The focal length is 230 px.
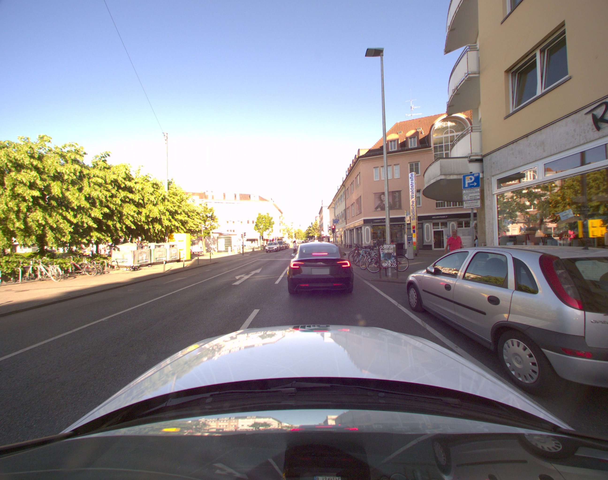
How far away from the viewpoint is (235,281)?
873 cm

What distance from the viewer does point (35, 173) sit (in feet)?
32.9

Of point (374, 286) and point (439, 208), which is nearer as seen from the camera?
point (374, 286)

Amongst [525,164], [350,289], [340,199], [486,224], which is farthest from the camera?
[340,199]

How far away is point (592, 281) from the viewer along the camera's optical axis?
2047 millimetres

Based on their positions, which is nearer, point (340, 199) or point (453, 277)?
point (453, 277)

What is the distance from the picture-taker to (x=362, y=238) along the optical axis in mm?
30032

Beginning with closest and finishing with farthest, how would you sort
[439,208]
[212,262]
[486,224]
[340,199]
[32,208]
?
[486,224] → [32,208] → [212,262] → [439,208] → [340,199]

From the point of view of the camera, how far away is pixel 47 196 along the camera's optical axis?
10982 mm

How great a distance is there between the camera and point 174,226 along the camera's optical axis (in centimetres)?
1971

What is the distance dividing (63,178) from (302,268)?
14.0m

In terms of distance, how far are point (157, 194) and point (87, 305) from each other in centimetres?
1385

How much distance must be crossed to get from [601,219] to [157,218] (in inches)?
871

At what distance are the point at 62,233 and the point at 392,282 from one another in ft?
50.7

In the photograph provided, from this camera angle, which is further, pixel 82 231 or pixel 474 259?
pixel 82 231

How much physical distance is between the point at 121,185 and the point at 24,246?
5360mm

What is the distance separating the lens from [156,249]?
1611 cm

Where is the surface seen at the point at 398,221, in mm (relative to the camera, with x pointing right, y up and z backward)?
(10307, 1924, -25933)

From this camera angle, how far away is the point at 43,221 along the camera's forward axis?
34.0 feet

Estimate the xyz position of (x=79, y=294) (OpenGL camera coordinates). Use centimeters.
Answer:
(-777, -189, -774)

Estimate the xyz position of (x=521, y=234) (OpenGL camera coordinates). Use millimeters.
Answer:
(7672, 134, -8178)

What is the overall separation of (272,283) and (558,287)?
23.3ft

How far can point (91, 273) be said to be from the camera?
38.8ft
